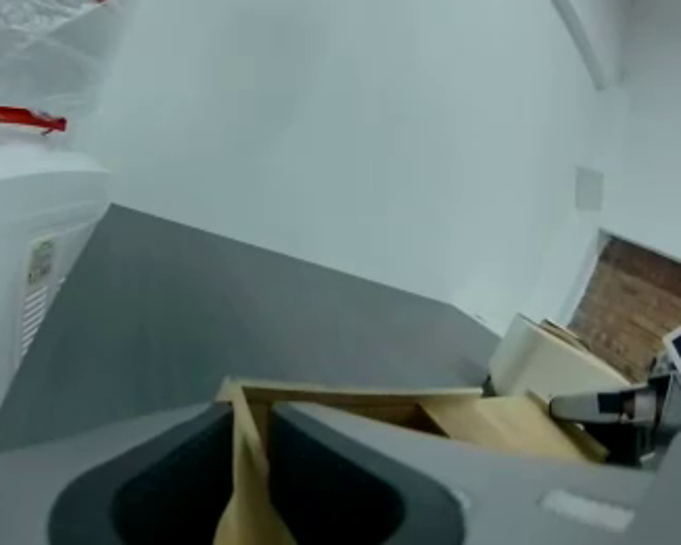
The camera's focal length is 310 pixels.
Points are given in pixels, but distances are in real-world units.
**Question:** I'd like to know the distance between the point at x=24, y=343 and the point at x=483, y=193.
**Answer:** I'd say 48.5 inches.

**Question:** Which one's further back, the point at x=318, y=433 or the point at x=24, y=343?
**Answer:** Probably the point at x=24, y=343.

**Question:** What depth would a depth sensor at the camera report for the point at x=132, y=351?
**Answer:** It's about 8.3 inches away.

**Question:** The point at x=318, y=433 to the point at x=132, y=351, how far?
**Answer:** It's about 8.0 inches.

